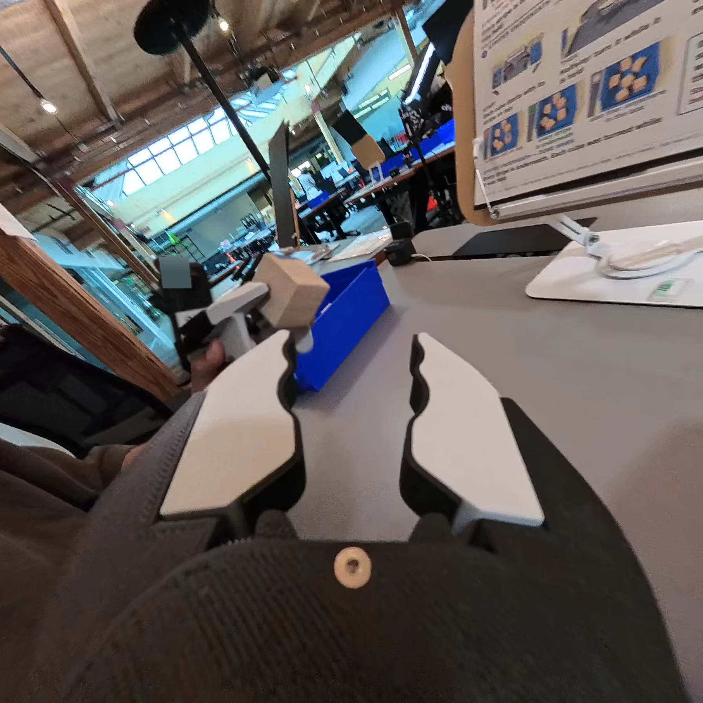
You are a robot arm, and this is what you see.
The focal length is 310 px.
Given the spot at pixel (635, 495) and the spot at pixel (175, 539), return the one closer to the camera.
the spot at pixel (175, 539)
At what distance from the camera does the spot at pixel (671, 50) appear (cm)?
approximately 23.0 centimeters
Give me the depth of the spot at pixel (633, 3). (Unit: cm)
approximately 24.0 centimeters
